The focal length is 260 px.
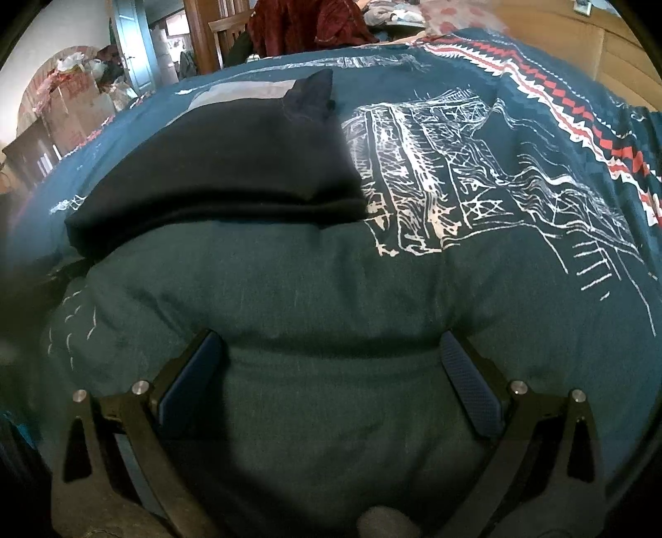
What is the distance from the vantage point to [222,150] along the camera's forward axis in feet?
0.510

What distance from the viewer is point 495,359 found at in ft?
0.260

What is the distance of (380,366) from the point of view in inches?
3.53

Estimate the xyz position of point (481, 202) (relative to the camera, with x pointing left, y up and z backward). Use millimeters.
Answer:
(-88, 34, -122)

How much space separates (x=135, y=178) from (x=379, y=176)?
0.177m

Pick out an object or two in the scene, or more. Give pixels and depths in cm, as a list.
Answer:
- garment [232, 166]: 14.1 cm
- bedspread [331, 282]: 11.1 cm

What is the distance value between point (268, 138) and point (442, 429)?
199 millimetres

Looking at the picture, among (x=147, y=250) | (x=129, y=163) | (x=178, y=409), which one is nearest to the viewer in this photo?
(x=178, y=409)

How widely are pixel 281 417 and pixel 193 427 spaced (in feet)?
0.130

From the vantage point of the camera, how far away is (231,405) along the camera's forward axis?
0.082 metres

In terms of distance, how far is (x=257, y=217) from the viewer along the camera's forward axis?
13.4 centimetres

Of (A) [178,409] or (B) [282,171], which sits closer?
(A) [178,409]

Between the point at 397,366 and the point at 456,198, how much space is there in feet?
0.323

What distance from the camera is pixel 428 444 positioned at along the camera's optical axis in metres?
0.068

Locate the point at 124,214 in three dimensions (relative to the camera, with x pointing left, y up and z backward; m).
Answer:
(0.134, 0.033, -0.126)

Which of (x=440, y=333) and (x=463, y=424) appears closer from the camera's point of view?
(x=463, y=424)

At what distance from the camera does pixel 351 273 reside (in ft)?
0.371

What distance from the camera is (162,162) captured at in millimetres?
153
